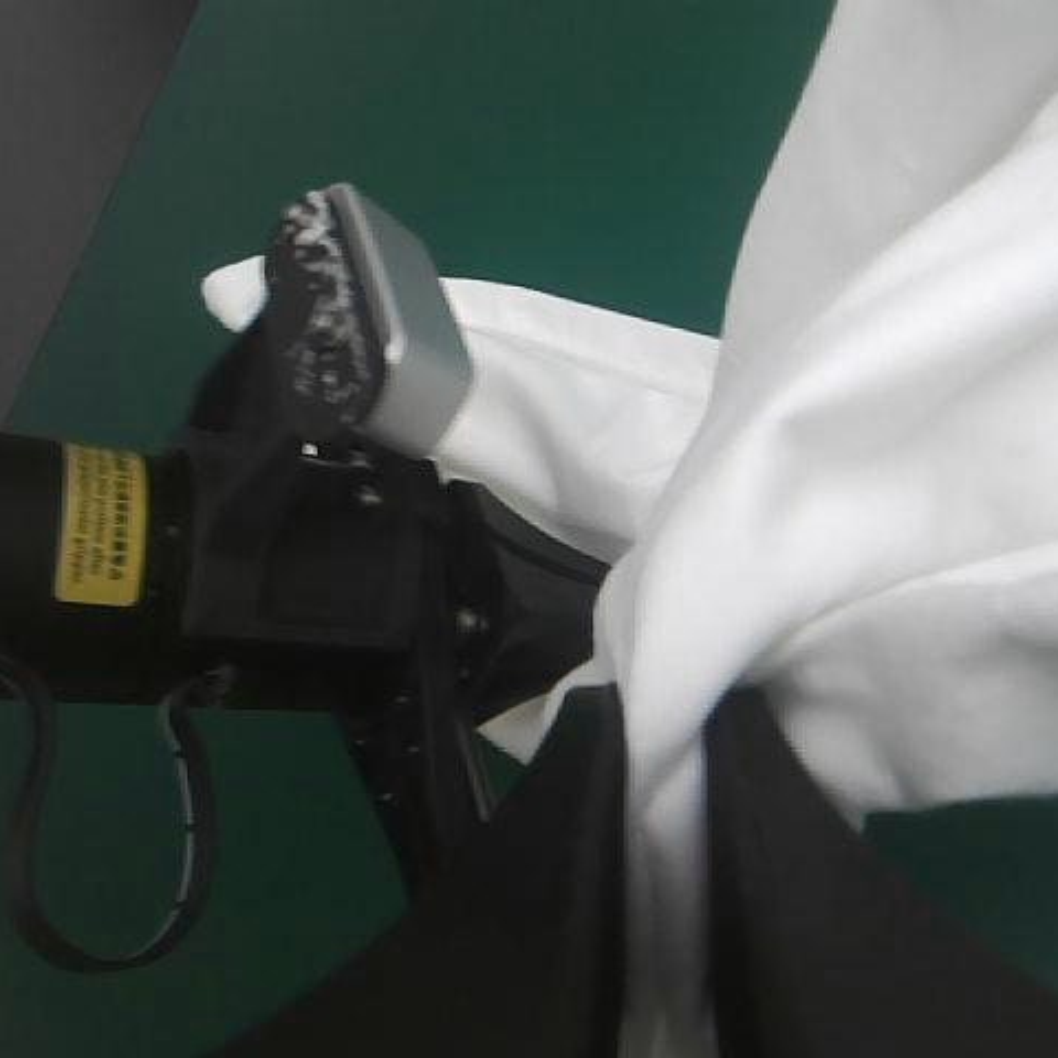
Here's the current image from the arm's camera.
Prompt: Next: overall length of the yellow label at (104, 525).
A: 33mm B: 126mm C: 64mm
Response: A

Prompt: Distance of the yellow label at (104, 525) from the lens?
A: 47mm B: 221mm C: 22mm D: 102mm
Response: B

